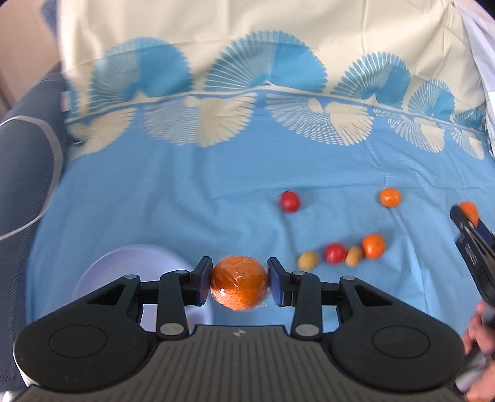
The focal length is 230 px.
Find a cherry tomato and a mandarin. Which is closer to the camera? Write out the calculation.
Cherry tomato: pixel (290, 201), depth ≈ 33.3 cm
Mandarin: pixel (373, 245), depth ≈ 28.7 cm
Comparison: 28.7 < 33.3
Answer: mandarin
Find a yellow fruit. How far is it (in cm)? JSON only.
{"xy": [307, 260], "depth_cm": 28.9}
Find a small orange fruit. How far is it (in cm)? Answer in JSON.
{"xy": [353, 255], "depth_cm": 28.7}
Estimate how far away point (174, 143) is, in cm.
40.7
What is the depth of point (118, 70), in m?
0.39
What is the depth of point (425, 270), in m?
0.28
